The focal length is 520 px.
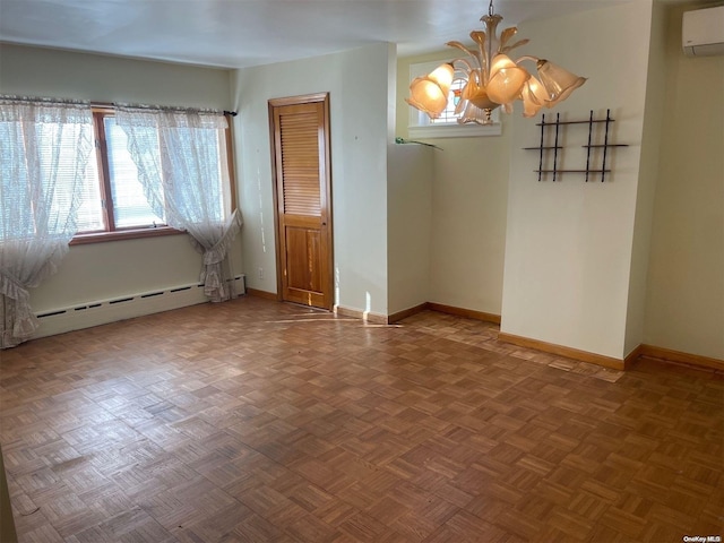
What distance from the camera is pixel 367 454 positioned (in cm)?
265

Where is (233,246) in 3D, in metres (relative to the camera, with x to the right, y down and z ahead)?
(-1.44, -0.29, 5.83)

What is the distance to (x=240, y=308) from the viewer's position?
539cm

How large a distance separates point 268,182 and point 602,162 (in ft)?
10.8

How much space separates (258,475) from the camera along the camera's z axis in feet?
8.14

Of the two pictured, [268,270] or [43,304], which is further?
[268,270]

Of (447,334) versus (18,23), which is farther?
(447,334)

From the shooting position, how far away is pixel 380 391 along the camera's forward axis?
3.36m

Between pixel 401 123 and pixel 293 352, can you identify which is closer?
pixel 293 352

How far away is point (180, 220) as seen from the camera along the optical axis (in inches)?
206

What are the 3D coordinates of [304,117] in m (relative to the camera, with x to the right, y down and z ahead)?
(-0.55, -1.49, 5.02)

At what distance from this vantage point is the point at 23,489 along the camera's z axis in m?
2.41

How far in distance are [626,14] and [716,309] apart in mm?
2062

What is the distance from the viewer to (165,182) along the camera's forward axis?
16.7 ft

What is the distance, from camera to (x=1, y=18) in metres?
3.42

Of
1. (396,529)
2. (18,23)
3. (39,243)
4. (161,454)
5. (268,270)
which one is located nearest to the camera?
(396,529)

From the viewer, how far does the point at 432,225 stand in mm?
5078

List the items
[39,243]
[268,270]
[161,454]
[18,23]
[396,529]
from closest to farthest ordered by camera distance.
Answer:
[396,529]
[161,454]
[18,23]
[39,243]
[268,270]

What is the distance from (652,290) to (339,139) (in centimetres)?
287

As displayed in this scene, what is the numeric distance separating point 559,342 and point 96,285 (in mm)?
4063

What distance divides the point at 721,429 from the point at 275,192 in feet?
13.8

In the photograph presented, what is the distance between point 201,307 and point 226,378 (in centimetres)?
201

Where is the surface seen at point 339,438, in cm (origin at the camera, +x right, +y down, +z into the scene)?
(-12, 90, 281)
